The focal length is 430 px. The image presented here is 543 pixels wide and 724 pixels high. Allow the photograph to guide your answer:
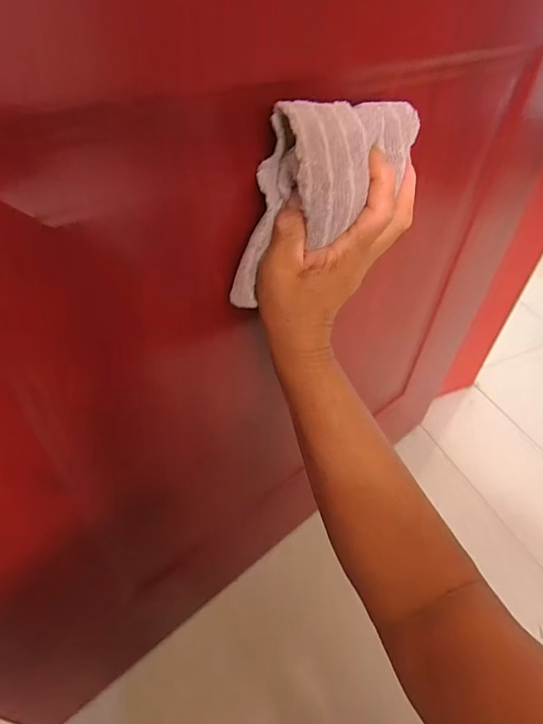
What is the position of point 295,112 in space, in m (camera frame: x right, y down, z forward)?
(0.012, -0.132, 0.227)

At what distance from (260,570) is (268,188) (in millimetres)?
650

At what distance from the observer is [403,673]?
0.285 meters

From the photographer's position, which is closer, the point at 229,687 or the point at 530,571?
the point at 229,687

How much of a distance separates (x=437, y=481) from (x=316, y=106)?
789 mm

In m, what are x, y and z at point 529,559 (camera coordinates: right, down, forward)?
(0.451, 0.347, 0.749)

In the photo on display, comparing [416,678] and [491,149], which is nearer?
[416,678]

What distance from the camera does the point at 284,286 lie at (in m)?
0.282

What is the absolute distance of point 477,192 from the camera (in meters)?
0.490

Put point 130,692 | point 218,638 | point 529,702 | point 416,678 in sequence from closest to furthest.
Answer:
1. point 529,702
2. point 416,678
3. point 130,692
4. point 218,638

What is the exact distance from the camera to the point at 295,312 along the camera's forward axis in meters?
0.289

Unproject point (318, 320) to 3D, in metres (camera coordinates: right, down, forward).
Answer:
(0.032, -0.028, 0.292)

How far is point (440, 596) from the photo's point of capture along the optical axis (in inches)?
10.93

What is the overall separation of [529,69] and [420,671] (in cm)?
51.6

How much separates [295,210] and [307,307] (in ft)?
0.205

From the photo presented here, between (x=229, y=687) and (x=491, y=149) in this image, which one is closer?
(x=491, y=149)

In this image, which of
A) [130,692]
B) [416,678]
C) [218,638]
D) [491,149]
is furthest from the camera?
[218,638]

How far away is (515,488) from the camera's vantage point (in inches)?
36.39

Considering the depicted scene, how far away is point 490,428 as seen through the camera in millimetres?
998

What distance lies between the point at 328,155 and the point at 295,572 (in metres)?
0.677

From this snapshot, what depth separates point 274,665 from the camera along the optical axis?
0.678 meters

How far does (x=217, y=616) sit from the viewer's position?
0.688 metres

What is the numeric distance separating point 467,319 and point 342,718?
679 mm
